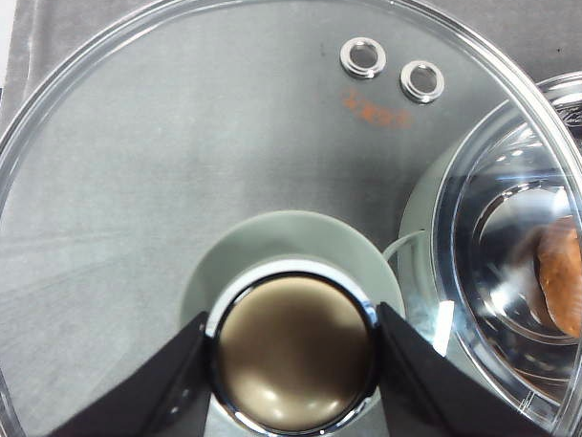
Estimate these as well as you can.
[request] Would you say the surface at (150, 221) sits under 1 m away from the camera? (yes/no)
[reply] yes
[request] Let me know the depth of the surface at (363, 39). Measure in m.
[reply] ~0.462 m
[request] How far are the surface at (283, 336) and the surface at (418, 388) from each other (m)?
[reply] ~0.033 m
[request] Which of the surface at (4, 14) and the surface at (357, 350) is at the front, depth-wise?
[reply] the surface at (357, 350)
